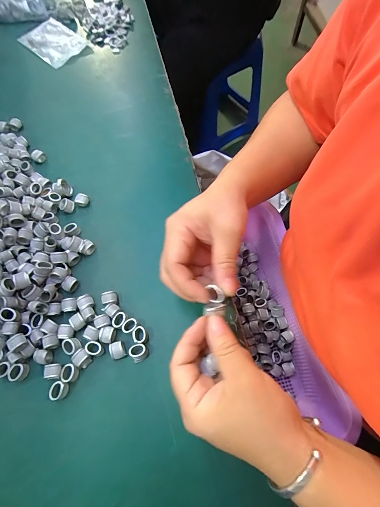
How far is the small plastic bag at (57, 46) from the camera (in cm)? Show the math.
Edge pixels: (17, 40), (88, 44)
Actual span ≈ 12.4 cm
Apparent span = √((88 - 17)² + (44 - 40)²) = 71 px
Focal length ≈ 270 px
Distance = focal length · actual span / apparent span = 270 · 12.4 / 71 = 47.2 cm
